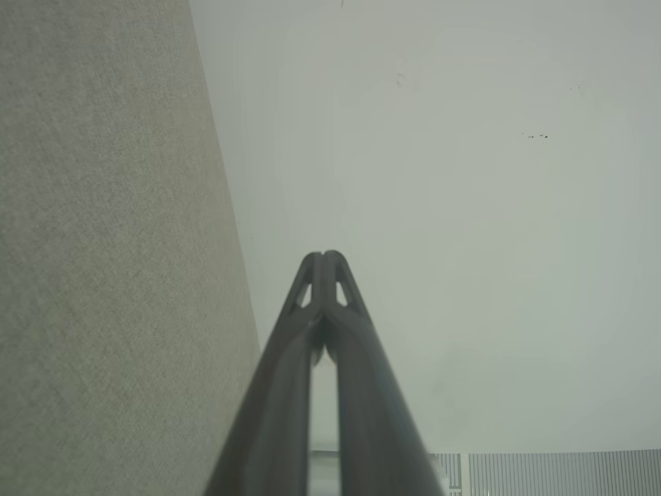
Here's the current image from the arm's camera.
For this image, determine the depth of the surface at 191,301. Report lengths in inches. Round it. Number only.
12
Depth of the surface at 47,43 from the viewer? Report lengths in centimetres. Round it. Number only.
15
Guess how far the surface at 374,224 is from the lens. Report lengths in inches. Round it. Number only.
27
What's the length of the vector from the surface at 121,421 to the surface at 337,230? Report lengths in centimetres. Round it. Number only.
53
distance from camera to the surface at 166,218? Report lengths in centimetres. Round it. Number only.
26
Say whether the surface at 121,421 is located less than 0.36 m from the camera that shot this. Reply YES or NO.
YES
